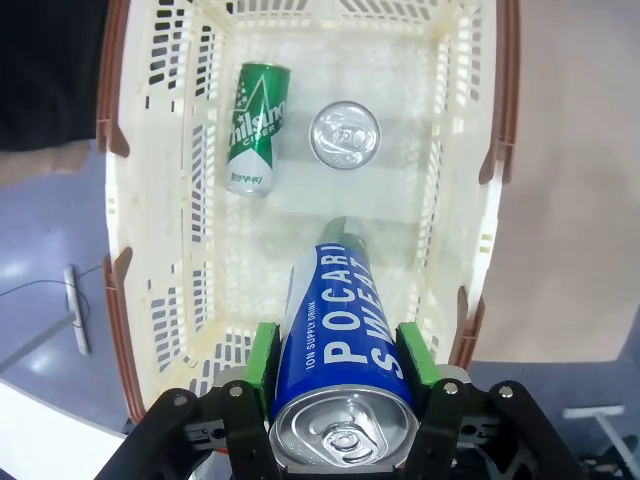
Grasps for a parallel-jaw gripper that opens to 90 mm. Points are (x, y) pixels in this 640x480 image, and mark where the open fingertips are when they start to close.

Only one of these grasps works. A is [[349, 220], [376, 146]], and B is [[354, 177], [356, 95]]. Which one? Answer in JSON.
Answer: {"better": "B", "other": "finger_hits_object"}

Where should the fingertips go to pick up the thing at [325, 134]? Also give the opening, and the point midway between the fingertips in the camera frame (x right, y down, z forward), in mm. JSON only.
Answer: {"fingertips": [[311, 166], [379, 107]], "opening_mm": 73, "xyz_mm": [21, -87, 281]}

